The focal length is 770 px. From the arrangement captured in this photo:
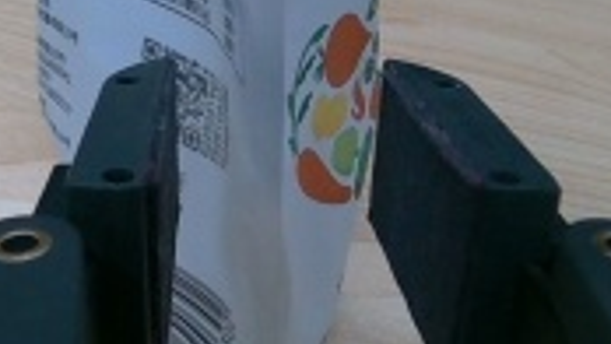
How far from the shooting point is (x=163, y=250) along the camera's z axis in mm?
81

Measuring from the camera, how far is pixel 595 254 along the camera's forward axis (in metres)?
0.074

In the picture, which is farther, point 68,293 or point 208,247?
point 208,247

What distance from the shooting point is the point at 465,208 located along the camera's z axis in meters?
0.080

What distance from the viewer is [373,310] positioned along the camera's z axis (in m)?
0.185

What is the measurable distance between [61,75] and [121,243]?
0.190 ft

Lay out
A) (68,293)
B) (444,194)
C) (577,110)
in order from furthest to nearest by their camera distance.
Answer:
1. (577,110)
2. (444,194)
3. (68,293)

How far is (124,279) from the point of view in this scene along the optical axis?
0.247 ft

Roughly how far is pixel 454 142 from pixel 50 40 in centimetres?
7.0

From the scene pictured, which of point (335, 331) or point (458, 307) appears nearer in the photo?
point (458, 307)

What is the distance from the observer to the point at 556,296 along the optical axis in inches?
2.98

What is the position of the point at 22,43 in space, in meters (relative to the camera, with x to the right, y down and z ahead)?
(-0.096, -0.043, 0.248)

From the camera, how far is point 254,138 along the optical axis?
0.305 feet

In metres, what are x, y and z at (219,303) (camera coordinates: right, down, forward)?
(-0.012, 0.018, 0.105)

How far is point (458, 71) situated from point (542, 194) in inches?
7.08

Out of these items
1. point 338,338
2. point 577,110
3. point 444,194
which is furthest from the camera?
point 577,110

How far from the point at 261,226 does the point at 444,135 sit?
0.024 metres

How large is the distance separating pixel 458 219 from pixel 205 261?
0.039 m

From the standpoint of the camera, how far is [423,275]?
0.092m

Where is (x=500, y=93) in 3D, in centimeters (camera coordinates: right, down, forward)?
(6.0, -2.5, 24.6)

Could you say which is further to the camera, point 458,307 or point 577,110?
point 577,110

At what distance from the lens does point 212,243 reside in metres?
0.102
